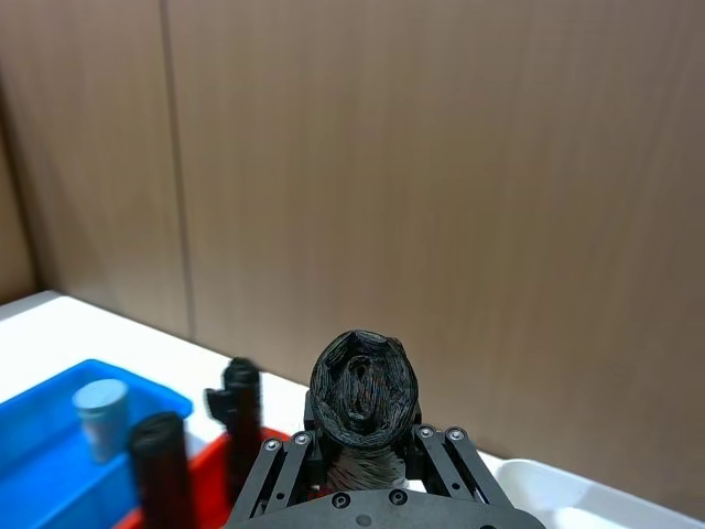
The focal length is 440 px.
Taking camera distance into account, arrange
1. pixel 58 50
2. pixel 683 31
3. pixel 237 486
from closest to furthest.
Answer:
pixel 683 31 < pixel 237 486 < pixel 58 50

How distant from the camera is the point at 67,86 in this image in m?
0.640

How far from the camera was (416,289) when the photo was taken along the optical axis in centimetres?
50.1

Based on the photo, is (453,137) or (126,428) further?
(126,428)

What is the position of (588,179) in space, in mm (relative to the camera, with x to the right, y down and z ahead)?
(215, -78, 389)

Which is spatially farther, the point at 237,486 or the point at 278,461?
the point at 237,486

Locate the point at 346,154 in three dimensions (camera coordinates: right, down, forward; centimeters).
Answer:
(-0.5, -12.4, 48.6)

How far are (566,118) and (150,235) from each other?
584 mm

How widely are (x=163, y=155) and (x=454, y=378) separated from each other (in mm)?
489

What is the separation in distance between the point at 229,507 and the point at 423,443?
0.377m

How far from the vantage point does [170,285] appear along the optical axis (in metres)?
0.688

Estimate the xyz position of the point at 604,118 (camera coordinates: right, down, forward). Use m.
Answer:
(0.218, -0.126, 0.369)

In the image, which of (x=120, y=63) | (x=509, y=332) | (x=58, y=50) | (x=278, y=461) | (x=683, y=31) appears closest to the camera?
(x=278, y=461)

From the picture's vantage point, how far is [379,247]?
50.5 cm

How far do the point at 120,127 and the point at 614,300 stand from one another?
0.663m

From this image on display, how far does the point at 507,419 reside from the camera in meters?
0.503

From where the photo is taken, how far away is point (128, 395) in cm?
47.1

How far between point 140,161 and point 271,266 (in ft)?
0.835

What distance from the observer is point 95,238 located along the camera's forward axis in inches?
28.74

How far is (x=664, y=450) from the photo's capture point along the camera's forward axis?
435mm

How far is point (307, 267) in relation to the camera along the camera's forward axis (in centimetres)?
55.9

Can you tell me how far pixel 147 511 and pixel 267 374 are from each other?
1.102ft
